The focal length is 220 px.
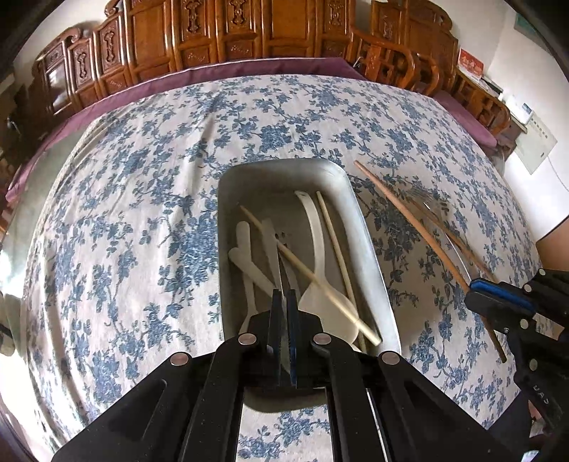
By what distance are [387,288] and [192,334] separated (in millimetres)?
199

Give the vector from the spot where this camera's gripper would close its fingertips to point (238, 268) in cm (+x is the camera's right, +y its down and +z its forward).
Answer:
(-4.2, -1.1, 6.6)

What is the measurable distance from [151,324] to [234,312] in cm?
9.3

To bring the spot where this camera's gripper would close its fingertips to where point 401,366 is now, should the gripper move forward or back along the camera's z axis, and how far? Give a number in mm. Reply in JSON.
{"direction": "back", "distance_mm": 70}

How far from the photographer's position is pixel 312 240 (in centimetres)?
22.4

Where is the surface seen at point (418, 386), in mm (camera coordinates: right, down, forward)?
(45, 48, 50)

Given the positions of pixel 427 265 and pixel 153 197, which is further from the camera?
pixel 153 197

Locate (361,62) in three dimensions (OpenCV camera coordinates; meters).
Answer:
(0.373, -0.862, 0.736)

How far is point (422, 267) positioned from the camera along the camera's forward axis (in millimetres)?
220

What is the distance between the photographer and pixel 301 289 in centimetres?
19.9

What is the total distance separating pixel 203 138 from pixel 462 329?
1.480ft

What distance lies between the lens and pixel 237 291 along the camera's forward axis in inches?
7.37

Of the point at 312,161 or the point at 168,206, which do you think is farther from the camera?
the point at 168,206

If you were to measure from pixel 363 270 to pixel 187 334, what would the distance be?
0.570 feet

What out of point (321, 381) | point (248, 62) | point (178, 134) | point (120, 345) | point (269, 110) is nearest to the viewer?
point (321, 381)

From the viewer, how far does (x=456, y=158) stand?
33.5cm

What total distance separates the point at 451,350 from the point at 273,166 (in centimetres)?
29.0

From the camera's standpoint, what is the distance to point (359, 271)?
0.656 feet

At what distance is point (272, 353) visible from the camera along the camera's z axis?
76 millimetres

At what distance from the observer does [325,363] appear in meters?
0.072

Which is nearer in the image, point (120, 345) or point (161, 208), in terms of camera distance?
point (120, 345)

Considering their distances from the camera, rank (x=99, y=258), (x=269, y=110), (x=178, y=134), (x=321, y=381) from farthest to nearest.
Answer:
1. (x=269, y=110)
2. (x=178, y=134)
3. (x=99, y=258)
4. (x=321, y=381)

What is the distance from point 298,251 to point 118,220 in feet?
0.773

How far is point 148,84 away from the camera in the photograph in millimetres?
688

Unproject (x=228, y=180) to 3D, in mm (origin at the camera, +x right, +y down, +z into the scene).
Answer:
(-53, -59, 197)

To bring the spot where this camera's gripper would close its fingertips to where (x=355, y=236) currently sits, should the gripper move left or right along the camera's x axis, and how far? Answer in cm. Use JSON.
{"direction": "right", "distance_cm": 6.7}

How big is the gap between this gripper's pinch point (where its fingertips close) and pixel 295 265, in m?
0.074
